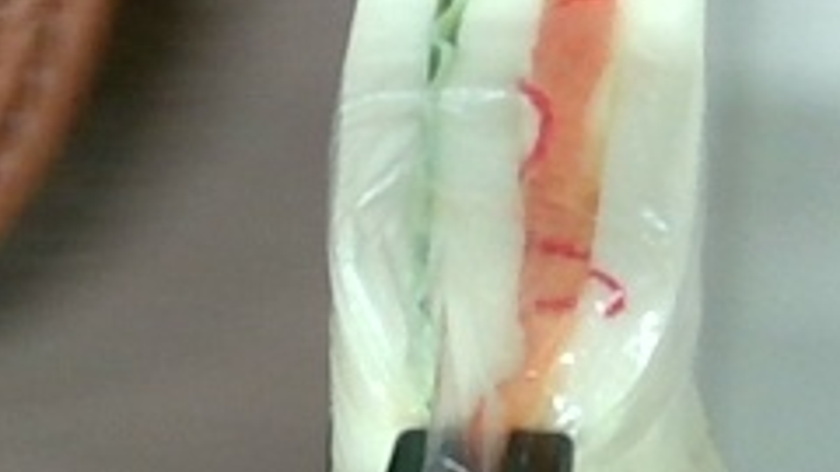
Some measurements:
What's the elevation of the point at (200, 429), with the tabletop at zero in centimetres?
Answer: Around 0.0 cm
